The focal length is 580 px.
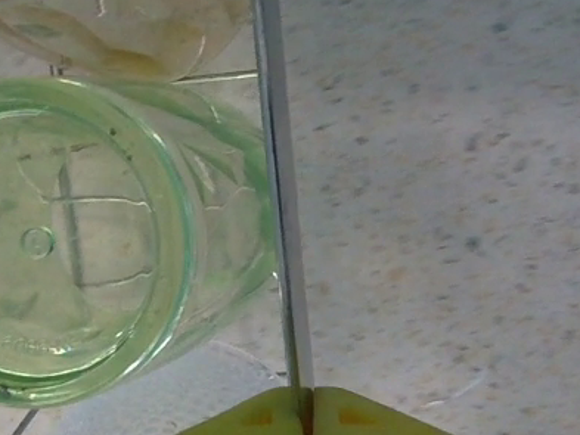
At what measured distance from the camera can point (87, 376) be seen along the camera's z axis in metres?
0.106

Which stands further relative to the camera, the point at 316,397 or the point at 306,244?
the point at 306,244

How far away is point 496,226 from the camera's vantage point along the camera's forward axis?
0.181 metres

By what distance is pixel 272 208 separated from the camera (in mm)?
192

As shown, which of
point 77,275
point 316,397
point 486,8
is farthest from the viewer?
point 77,275

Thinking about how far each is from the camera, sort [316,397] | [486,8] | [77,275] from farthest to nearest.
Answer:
[77,275]
[486,8]
[316,397]

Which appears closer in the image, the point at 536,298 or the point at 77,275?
the point at 536,298

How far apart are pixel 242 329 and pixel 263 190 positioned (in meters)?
0.049

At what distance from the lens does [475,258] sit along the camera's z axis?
0.183 meters

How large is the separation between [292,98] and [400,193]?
0.153 ft

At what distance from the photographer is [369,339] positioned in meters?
0.193

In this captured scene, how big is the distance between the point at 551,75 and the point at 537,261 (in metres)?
0.058

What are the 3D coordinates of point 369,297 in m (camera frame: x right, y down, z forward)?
(0.026, 0.026, 0.191)

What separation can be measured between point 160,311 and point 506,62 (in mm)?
131

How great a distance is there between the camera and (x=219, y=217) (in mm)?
183

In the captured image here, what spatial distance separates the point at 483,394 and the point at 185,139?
127mm

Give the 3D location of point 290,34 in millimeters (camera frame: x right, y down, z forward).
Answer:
(0, -59, 186)

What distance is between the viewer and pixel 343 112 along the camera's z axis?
0.186 meters

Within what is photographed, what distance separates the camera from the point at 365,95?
184mm

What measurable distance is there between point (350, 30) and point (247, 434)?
0.461 ft

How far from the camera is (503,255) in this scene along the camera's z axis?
0.182 m

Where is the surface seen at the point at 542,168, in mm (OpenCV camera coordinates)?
(78, -15, 177)
